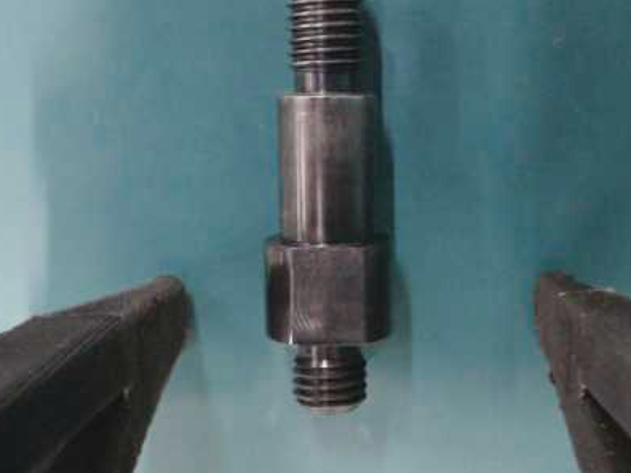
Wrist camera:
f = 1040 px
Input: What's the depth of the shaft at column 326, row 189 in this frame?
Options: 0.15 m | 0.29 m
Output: 0.15 m
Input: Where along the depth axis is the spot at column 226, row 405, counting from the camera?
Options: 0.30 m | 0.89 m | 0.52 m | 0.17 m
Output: 0.17 m
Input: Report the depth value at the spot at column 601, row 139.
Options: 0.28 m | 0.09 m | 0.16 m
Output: 0.16 m
